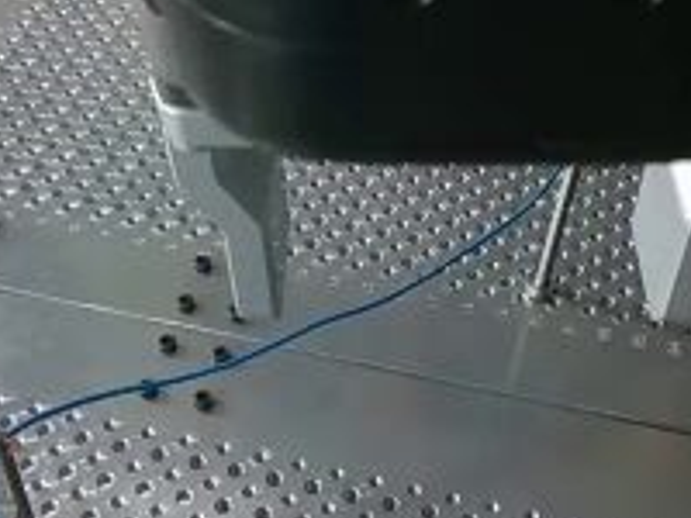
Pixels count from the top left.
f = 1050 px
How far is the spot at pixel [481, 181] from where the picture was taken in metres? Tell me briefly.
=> I'd estimate 0.677 m.
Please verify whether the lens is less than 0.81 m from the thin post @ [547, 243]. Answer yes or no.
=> yes
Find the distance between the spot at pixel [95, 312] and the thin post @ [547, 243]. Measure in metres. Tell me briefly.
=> Estimated: 0.257 m.
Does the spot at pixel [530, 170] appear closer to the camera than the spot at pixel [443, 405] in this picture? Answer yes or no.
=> no
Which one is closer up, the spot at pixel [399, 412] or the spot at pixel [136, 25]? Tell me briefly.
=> The nearer one is the spot at pixel [399, 412].
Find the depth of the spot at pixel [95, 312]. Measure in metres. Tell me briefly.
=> The depth is 0.595 m.
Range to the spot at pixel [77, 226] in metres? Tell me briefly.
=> Looks like 0.637 m.
